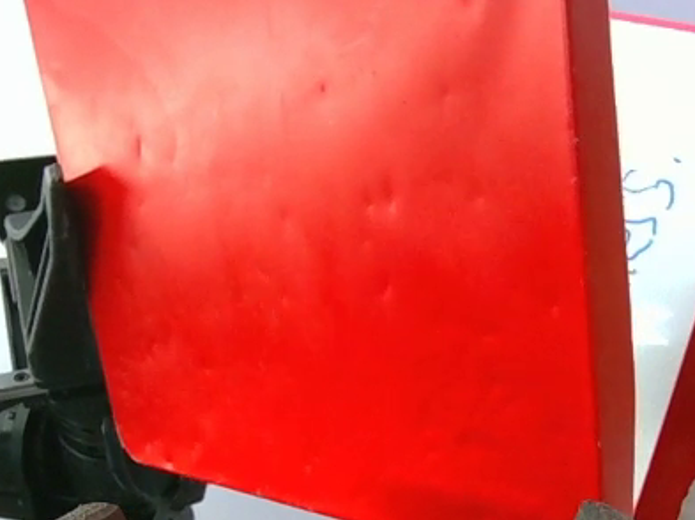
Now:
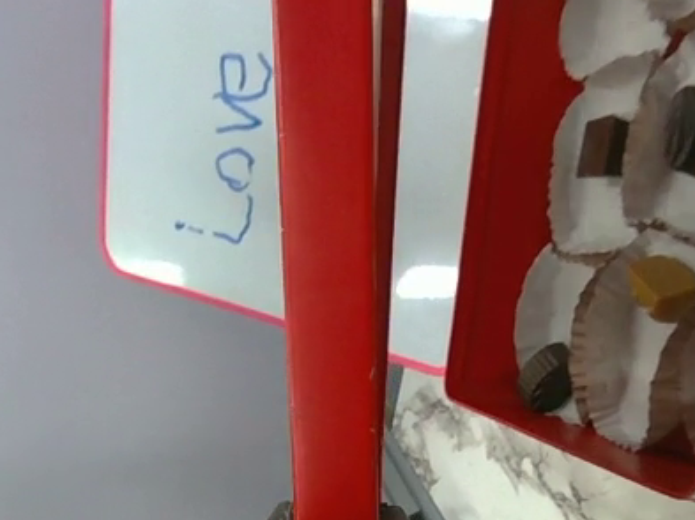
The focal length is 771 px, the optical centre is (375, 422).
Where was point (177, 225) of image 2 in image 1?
hidden
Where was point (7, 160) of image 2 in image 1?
hidden
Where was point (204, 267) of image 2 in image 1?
hidden
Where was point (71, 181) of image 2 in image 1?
hidden
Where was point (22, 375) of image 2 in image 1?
hidden
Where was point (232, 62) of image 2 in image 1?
hidden
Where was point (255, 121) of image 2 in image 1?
hidden
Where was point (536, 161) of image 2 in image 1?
out of view
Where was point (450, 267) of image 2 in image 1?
hidden
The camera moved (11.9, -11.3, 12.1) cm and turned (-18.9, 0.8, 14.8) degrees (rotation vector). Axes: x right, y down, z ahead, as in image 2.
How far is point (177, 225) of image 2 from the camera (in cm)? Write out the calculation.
In image 1: hidden, so can't triangulate
Depth ≈ 53.1 cm
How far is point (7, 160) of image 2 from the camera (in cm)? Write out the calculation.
In image 1: hidden, so can't triangulate
Depth ≈ 56.6 cm
